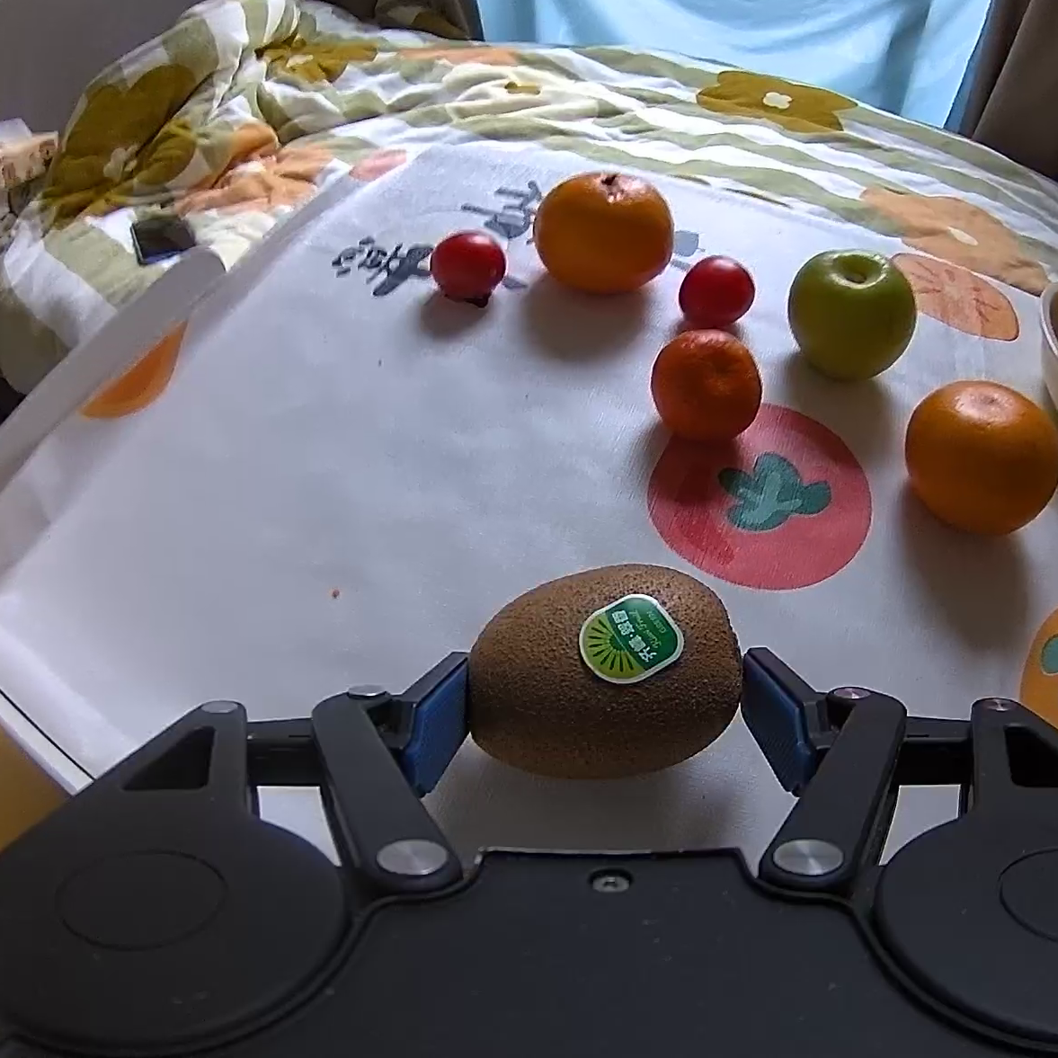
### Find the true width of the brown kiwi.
5.6 centimetres

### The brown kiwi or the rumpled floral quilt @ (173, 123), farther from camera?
The rumpled floral quilt

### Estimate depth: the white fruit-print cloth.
22.3 centimetres

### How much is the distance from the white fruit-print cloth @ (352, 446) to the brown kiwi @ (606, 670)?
14.1 centimetres

